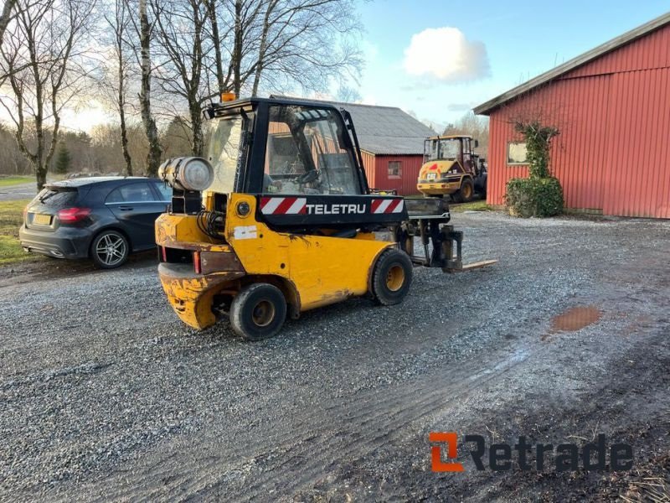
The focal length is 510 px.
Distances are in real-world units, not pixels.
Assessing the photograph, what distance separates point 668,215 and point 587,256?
23.5ft

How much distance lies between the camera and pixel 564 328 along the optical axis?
5.47m

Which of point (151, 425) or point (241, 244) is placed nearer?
point (151, 425)

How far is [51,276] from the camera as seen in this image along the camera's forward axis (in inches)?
333

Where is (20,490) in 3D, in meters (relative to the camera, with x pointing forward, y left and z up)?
(2.83, 1.74, -1.31)

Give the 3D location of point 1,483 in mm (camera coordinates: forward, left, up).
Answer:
(2885, 1880, -1304)

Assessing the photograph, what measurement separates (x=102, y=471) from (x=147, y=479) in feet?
0.99

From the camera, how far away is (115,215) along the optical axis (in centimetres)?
905

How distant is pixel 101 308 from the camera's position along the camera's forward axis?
20.7 ft

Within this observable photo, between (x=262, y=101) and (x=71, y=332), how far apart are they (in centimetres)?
315

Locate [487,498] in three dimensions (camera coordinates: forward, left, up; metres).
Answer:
(2.73, -0.81, -1.32)

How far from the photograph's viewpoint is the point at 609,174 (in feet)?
50.9

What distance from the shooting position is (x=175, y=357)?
4.71 meters

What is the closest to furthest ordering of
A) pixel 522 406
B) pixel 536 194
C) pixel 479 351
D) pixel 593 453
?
pixel 593 453
pixel 522 406
pixel 479 351
pixel 536 194

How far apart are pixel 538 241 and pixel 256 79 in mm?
11204

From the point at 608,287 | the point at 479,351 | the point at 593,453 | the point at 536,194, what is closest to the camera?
the point at 593,453

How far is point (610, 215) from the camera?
51.1ft

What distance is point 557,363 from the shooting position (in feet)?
14.8

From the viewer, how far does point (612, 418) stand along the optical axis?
3539 mm

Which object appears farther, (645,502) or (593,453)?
(593,453)

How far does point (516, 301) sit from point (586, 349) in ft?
5.50

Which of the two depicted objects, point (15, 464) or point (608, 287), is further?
point (608, 287)

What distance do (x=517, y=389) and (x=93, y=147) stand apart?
56080 mm
